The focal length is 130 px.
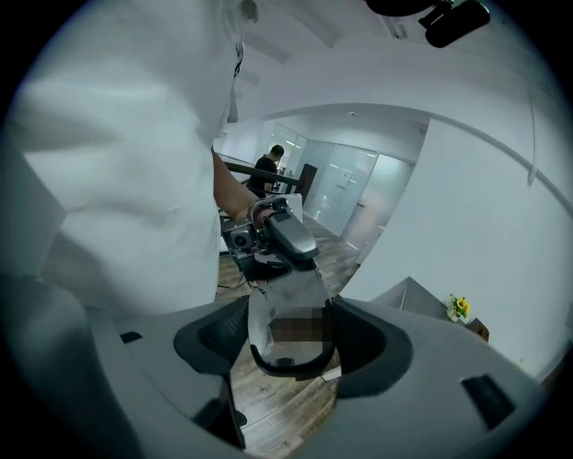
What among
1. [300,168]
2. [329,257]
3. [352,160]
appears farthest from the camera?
[300,168]

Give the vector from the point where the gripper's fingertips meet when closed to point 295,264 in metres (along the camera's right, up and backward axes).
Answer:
(0.013, 0.020, -0.023)

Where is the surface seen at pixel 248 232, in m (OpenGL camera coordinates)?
(-0.059, -0.004, -0.192)

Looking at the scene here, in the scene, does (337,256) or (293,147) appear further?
(293,147)

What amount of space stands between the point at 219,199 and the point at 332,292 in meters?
1.749

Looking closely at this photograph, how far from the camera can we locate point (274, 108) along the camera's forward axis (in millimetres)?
2119

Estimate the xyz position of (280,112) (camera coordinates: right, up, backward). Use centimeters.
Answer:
(-15.4, 220.1, -207.8)

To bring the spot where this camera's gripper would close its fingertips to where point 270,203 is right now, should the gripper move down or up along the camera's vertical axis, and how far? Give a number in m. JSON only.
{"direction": "up", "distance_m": 0.094}

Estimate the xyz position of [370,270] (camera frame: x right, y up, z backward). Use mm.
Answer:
(800, -398, -1193)

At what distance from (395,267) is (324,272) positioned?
105.6cm

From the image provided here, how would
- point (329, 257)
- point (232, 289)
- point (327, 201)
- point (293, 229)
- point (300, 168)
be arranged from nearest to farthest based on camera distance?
point (293, 229), point (232, 289), point (329, 257), point (327, 201), point (300, 168)

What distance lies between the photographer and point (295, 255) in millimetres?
122

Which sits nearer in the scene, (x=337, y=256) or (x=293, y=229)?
(x=293, y=229)

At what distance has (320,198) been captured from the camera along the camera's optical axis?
3769 millimetres

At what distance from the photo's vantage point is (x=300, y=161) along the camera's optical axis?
14.020 ft

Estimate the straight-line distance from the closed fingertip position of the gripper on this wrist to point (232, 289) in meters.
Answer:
1.367

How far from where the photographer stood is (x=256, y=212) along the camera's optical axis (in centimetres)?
20.7

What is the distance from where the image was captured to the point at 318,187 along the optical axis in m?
3.826

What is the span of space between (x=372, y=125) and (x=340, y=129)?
34.17 inches

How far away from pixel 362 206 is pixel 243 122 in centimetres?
369.5

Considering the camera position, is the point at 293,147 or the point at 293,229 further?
the point at 293,147

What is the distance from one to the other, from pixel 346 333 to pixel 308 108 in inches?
97.55

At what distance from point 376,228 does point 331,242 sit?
104.5cm

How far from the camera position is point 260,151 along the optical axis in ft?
11.315

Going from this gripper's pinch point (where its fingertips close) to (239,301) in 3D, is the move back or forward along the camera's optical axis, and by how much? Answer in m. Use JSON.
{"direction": "back", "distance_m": 0.022}

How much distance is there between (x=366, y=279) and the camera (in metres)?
1.217

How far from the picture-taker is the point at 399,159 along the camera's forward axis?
82.50 inches
